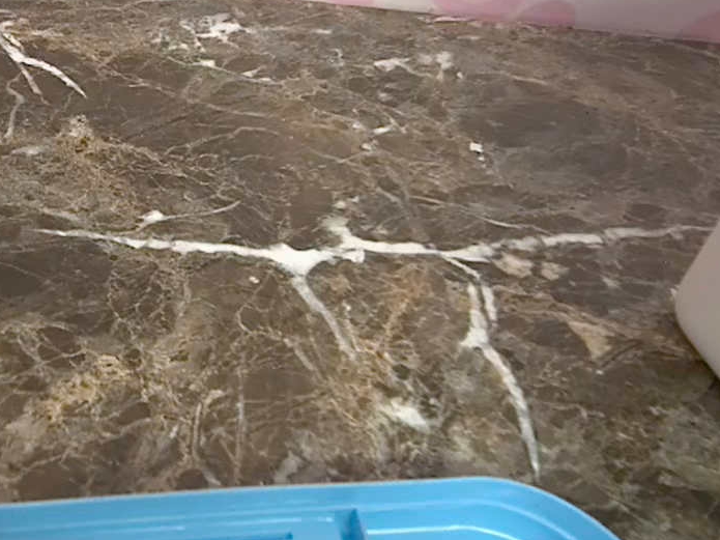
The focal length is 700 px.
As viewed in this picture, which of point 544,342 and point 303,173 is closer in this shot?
point 544,342

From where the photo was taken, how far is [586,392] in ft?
0.894

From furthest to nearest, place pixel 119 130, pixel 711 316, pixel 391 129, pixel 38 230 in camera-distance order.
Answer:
pixel 391 129 > pixel 119 130 > pixel 711 316 > pixel 38 230

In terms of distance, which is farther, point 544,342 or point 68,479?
point 544,342

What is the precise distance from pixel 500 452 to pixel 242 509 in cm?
8.9

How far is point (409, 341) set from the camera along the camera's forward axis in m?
0.266

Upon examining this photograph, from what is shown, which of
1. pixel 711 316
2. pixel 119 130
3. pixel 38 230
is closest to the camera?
pixel 38 230

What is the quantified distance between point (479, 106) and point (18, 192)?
0.740ft

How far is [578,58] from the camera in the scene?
0.421 meters

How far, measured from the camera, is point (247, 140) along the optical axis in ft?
1.044

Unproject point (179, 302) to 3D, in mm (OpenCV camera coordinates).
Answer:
(-65, 12, 250)

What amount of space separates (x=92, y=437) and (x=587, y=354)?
0.570ft

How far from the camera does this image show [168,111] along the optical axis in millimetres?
321

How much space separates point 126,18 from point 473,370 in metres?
0.251

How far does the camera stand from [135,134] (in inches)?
11.95

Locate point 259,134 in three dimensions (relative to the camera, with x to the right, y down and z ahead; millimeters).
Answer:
(-47, -58, 323)

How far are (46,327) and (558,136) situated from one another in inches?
9.95

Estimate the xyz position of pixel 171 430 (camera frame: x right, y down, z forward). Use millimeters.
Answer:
(-59, 48, 217)

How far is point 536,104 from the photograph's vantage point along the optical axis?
1.262 feet

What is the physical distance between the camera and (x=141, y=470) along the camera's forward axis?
0.206 m

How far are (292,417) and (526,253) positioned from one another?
0.125 meters

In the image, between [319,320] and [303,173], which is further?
[303,173]

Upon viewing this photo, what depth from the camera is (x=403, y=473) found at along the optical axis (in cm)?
23.2
